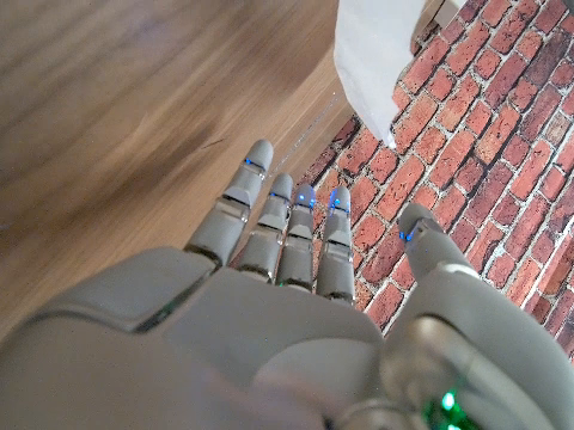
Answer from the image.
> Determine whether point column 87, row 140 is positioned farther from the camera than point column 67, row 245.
no
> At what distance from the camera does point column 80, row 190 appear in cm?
13.4
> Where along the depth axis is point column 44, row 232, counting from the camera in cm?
13.5
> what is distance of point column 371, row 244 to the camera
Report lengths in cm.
63.0
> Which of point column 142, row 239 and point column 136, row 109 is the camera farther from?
point column 142, row 239
